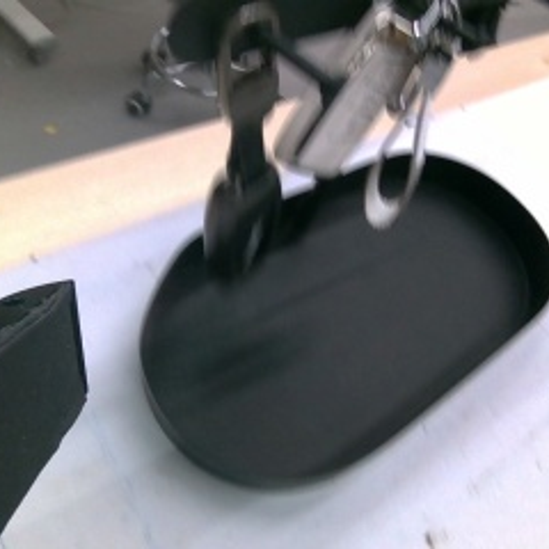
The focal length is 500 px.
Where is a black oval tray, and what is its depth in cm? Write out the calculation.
Position in the image: (305, 355)
Edges: (294, 197), (397, 429)
Size in pixels = √((397 - 294)² + (429 - 197)²) = 254 px
Actual size ≈ 15.4 cm
Depth = focal length · actual size / size in pixels = 500 · 15.4 / 254 = 30.3 cm
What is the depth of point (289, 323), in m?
0.30
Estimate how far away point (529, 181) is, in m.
0.43
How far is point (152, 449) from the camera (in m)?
0.24
